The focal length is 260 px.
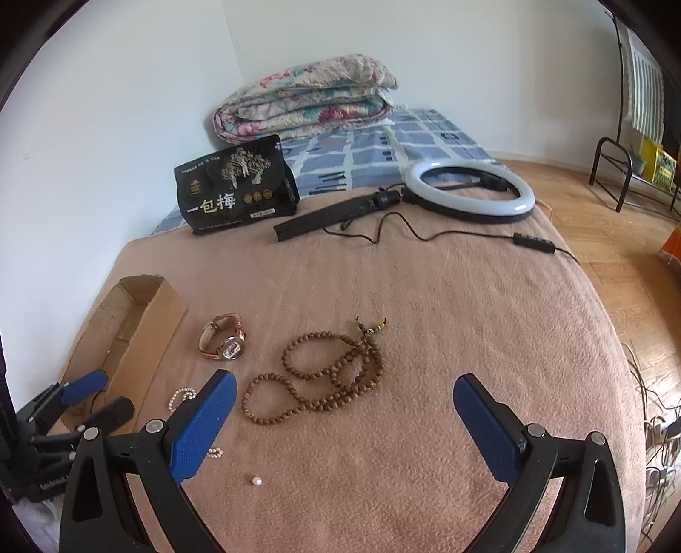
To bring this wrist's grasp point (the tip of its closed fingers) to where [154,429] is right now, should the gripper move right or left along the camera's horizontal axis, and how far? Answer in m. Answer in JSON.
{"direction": "left", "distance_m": 0.062}

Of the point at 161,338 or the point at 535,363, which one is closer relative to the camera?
the point at 535,363

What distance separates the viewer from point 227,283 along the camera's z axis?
363mm

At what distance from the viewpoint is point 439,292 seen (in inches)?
11.18

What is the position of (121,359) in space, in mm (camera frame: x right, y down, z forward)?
(-255, 74, 216)

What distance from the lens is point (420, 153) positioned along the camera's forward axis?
614 mm

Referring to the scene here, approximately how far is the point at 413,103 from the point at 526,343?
1.435 m

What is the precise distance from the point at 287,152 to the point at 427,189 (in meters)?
0.631

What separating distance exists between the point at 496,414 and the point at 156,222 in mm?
924

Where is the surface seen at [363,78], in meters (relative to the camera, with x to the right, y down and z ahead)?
(0.073, -0.772, 0.691)

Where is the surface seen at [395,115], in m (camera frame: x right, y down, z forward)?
(0.256, -0.873, 1.032)

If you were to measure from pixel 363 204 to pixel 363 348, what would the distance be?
0.254 meters

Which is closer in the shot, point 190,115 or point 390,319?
point 390,319

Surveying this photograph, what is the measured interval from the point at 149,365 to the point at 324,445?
0.247 meters

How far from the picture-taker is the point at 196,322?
32.1 centimetres

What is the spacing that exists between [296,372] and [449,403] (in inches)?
5.75

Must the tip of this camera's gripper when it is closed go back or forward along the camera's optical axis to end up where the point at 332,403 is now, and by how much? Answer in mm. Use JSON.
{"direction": "forward", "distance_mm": 89}

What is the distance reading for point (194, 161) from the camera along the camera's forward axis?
39.6 cm

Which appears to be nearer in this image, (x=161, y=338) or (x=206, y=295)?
(x=161, y=338)

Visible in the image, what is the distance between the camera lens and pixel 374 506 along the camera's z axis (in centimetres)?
15.5

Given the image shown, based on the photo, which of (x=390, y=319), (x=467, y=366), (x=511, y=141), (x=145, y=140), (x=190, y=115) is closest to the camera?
(x=467, y=366)

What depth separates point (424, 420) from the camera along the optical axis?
196mm

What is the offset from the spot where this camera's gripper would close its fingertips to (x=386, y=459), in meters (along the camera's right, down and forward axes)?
(0.034, 0.096, 0.051)

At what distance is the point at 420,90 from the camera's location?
3.450 feet

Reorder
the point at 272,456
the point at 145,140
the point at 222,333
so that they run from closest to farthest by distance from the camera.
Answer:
the point at 272,456 → the point at 222,333 → the point at 145,140

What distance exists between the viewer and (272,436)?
8.17 inches

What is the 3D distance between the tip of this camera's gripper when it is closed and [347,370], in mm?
117
